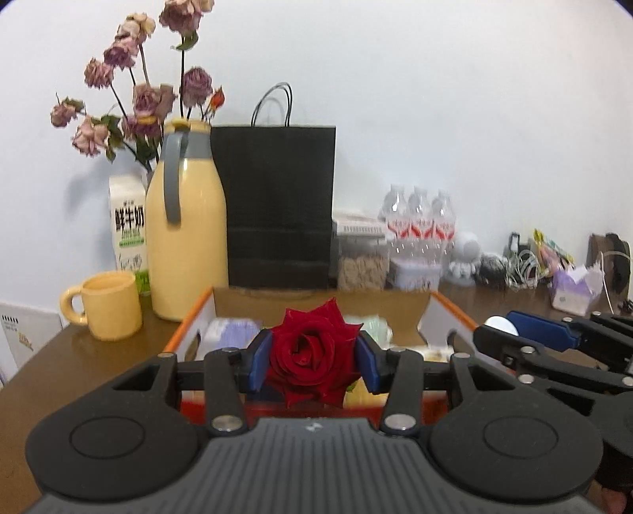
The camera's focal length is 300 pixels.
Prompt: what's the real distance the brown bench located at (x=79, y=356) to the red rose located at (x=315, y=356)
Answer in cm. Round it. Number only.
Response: 37

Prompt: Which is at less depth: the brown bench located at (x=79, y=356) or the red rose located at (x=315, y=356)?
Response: red rose

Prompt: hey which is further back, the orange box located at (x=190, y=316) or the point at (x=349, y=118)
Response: point at (x=349, y=118)

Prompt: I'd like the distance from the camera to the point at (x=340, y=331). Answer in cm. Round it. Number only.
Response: 14

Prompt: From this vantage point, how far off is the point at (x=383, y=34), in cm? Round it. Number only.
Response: 55

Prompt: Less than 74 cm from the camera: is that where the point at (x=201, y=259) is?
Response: yes

